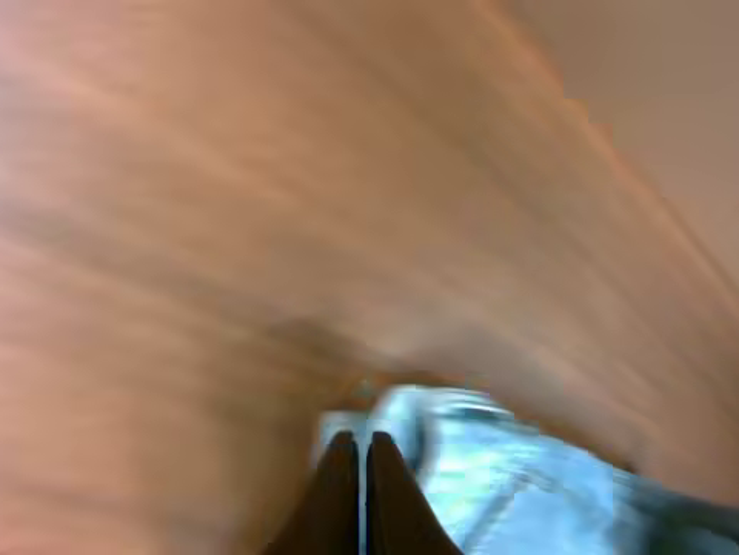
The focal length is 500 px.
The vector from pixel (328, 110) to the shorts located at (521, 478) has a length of 10.0 inches.
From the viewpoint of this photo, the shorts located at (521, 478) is 12.6 inches away.
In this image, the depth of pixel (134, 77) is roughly 8.1 inches.
